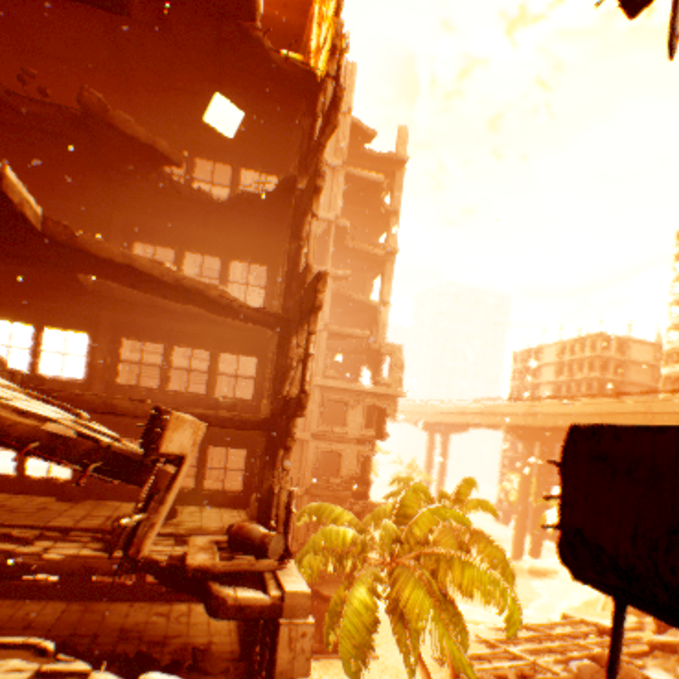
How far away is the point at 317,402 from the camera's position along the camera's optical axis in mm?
33185

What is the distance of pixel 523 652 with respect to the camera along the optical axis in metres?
33.3

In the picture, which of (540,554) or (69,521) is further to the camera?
(540,554)

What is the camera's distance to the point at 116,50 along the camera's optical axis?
16467 millimetres

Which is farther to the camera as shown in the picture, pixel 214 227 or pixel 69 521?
pixel 214 227

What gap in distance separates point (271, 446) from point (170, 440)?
842cm

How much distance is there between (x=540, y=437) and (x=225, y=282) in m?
64.7

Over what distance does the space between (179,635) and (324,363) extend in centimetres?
2012

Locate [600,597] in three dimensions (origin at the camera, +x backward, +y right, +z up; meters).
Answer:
(-56.73, 27.54, -27.19)

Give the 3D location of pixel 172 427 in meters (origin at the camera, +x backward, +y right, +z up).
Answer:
(-5.93, -1.64, -0.92)

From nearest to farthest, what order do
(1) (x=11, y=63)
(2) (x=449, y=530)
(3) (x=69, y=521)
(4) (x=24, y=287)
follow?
(3) (x=69, y=521)
(4) (x=24, y=287)
(1) (x=11, y=63)
(2) (x=449, y=530)

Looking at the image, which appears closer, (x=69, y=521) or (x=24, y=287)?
(x=69, y=521)

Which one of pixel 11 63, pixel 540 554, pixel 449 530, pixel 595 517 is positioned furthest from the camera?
pixel 540 554

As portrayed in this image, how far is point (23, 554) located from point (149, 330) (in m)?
8.92

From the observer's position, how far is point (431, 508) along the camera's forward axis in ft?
59.7

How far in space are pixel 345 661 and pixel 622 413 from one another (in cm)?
4669

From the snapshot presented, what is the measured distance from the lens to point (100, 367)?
1829 centimetres

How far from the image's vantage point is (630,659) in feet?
98.8

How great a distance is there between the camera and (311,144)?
15.3 meters

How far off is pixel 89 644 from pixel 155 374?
1887 cm

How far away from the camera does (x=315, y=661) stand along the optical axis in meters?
30.6

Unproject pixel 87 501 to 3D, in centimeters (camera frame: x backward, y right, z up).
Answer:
(-1724, -726, -481)

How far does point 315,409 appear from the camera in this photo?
33.1 meters
